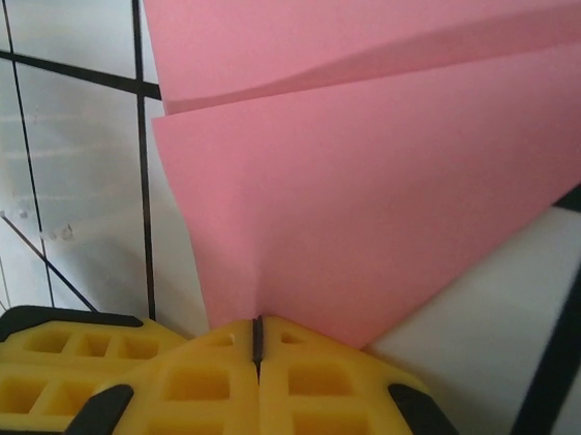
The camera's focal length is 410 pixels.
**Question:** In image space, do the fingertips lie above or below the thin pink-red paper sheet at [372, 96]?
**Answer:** below

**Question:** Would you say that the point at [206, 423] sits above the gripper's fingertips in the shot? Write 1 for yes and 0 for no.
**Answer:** 0

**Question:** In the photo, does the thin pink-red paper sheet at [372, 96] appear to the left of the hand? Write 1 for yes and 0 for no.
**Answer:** 0

